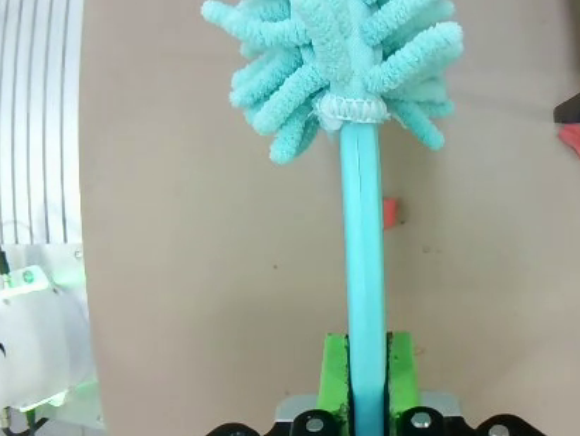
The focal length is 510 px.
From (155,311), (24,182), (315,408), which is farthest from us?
(24,182)

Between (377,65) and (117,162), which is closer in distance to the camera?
(377,65)

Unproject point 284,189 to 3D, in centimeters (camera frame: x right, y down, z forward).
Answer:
(-0.4, -1.8, 33.5)

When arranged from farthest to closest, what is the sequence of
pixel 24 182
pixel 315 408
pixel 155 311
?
pixel 24 182 → pixel 155 311 → pixel 315 408

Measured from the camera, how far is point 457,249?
1.077 feet

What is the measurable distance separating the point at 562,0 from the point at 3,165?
61.0cm

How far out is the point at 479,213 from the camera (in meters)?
0.323

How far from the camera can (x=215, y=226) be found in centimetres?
35.3

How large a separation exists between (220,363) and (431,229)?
17.5 centimetres

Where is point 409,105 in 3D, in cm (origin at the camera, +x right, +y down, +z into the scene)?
(3.0, -2.9, 12.7)

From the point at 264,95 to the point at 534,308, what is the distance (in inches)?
10.60

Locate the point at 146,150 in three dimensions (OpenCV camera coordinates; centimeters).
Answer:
(-10.7, -5.0, 36.9)

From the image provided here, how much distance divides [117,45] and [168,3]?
0.174 feet

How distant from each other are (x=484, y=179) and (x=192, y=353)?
0.239 metres

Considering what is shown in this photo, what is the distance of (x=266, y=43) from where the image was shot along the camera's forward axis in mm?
123

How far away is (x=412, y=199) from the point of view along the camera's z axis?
1.092 ft

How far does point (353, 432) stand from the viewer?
120 millimetres

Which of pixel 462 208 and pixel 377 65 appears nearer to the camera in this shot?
pixel 377 65

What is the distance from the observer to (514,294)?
0.320 metres

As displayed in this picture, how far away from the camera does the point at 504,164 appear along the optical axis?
31.6 centimetres

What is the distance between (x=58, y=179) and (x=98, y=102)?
20.7cm

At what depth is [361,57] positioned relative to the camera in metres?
0.115

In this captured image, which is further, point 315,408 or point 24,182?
point 24,182
